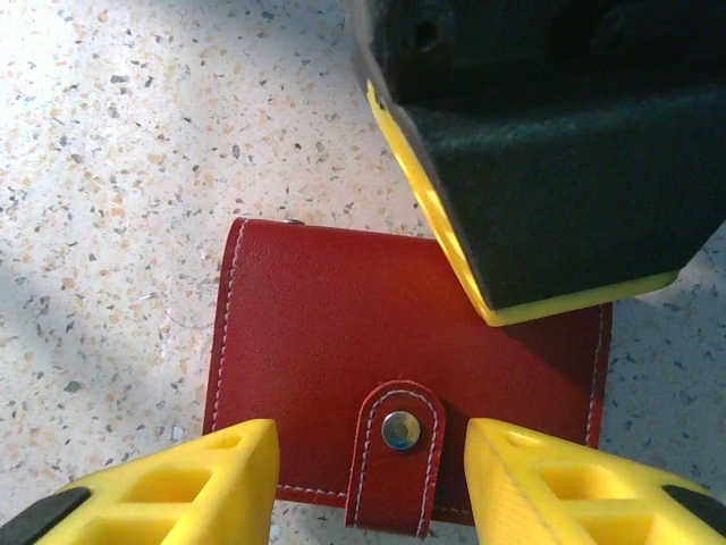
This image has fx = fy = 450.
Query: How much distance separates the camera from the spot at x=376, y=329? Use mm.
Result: Close to 117 mm.
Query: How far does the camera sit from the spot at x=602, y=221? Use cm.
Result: Around 6.4 cm.
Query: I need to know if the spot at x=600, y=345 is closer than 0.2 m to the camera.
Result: Yep
